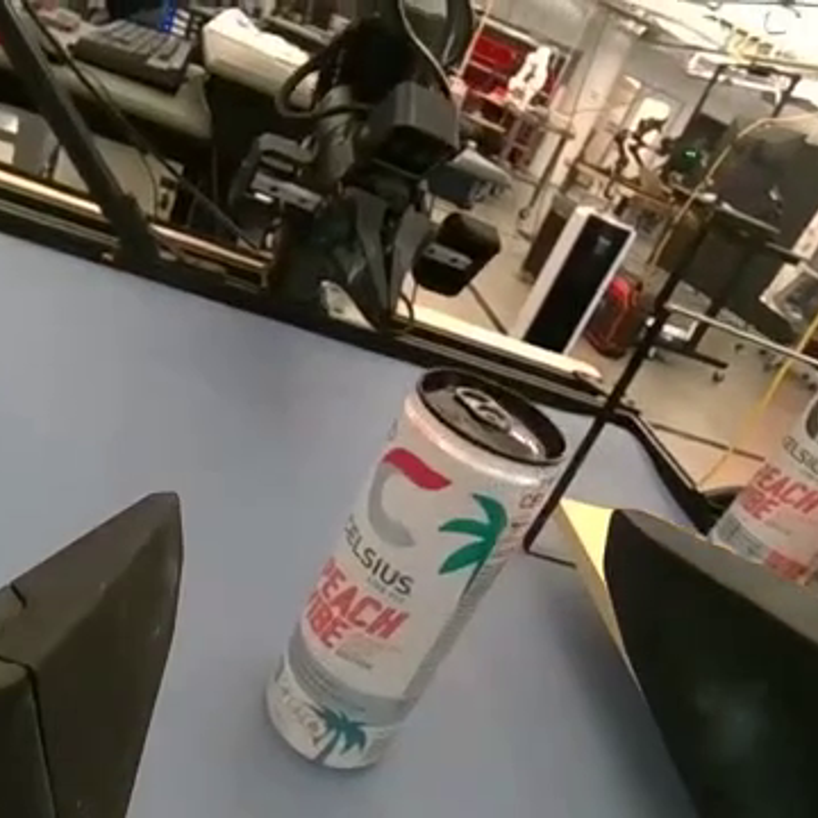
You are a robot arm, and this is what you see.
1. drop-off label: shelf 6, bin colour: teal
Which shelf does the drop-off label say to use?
Shelf 6
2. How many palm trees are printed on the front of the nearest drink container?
There are two palm trees printed on it.
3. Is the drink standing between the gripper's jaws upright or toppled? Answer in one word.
Upright
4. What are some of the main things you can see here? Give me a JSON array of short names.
["drink can", "gripper jaws", "table", "black robot arm", "keyboard"]
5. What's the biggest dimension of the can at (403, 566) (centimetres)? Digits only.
16.3
